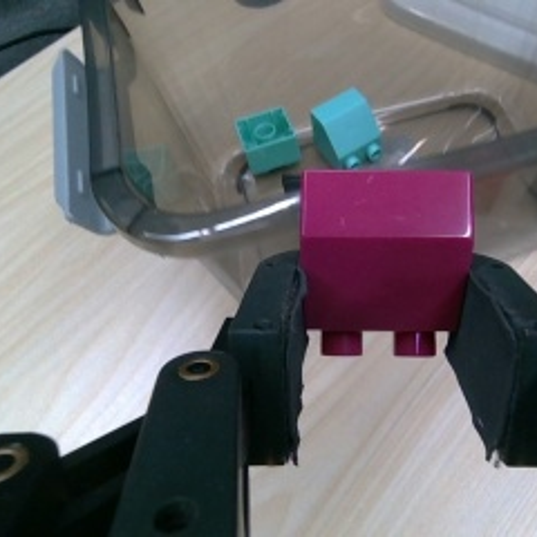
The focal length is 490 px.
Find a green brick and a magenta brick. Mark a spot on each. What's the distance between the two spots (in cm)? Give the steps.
Green brick: at (265, 139), depth ≈ 29.0 cm
Magenta brick: at (385, 249), depth ≈ 9.4 cm
Offset in the image plane ≈ 9.1 cm
Depth offset = 29.0 - 9.4 = 19.6 cm
Straight-line distance = sqrt(offset in the image plane^2 + depth offset^2) = sqrt(9.1^2 + 19.6^2) = 21.6 cm
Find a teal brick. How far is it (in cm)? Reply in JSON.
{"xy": [352, 126], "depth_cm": 28.6}
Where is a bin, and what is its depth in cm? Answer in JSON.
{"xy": [144, 168], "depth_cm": 17.6}
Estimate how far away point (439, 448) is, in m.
0.233
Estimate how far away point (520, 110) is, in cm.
32.1
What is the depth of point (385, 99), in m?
0.331
